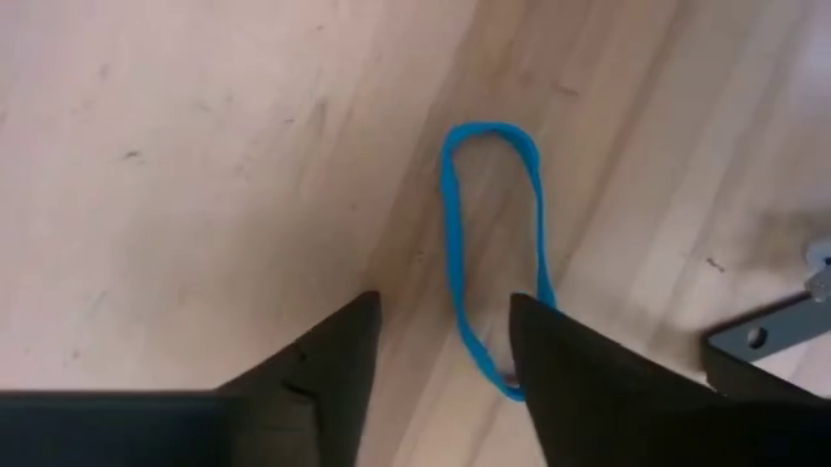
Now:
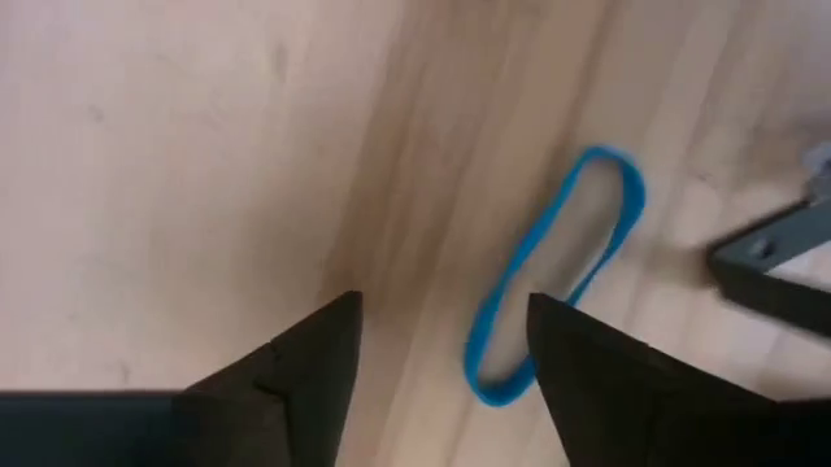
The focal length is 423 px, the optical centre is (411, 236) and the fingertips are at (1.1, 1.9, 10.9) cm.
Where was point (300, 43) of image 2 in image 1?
[346, 96]
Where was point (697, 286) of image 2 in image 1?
[694, 369]
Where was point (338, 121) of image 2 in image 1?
[373, 177]
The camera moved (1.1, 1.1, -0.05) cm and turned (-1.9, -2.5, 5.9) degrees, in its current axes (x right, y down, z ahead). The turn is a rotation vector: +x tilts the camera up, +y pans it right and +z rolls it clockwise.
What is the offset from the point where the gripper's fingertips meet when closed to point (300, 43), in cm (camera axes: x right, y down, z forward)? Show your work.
Same point in image 1: (346, 96)
Lens distortion: small
Corrected for the turn = (346, 96) rotated by (1.9, 2.5, -5.9) degrees = (349, 88)
Shift in x = 349 − 300 = 49 px
Pixels from centre = 349 − 411 = -62 px
Depth = (focal length × move right − pixels from centre × move ahead) ÷ shift = (423 × 1.1 − (-62) × (-0.05)) ÷ 49 = (465.3 − 3.1) ÷ 49 = 462.2 ÷ 49 = 9.4 cm
Right of the camera = (x − centre x) × depth ÷ focal length = (300 − 411) × 9.4 ÷ 423 = -2.5 cm
Down from the camera = (y − centre y) × depth ÷ focal length = (43 − 236) × 9.4 ÷ 423 = -4.3 cm
From the fingertips = (right, down, depth) − fingertips = (-2.5, -4.3, 9.4) − (1.1, 1.9, 10.9) = (-3.6, -6.2, -1.5) cm
Would the fingertips close on that exact spot? no
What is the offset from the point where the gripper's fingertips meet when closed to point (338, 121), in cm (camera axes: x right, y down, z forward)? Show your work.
Same point in image 1: (373, 177)
Lens distortion: small
Corrected for the turn = (373, 177) rotated by (1.9, 2.5, -5.9) degrees = (385, 166)
Shift in x = 385 − 338 = 47 px
Pixels from centre = 385 − 411 = -26 px
Depth = (focal length × move right − pixels from centre × move ahead) ÷ shift = (423 × 1.1 − (-26) × (-0.05)) ÷ 47 = (465.3 − 1.3) ÷ 47 = 464 ÷ 47 = 9.9 cm
Right of the camera = (x − centre x) × depth ÷ focal length = (338 − 411) × 9.9 ÷ 423 = -1.7 cm
Down from the camera = (y − centre y) × depth ÷ focal length = (121 − 236) × 9.9 ÷ 423 = -2.7 cm
From the fingertips = (right, down, depth) − fingertips = (-1.7, -2.7, 9.9) − (1.1, 1.9, 10.9) = (-2.8, -4.6, -1.0) cm
Would the fingertips close on that exact spot? no
